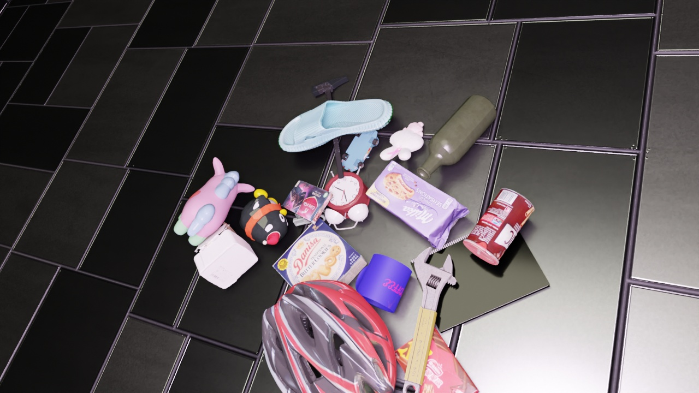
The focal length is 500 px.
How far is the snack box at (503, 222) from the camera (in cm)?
89.1
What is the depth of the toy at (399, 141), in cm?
108.4
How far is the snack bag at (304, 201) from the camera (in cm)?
109.2
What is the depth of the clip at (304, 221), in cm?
110.0
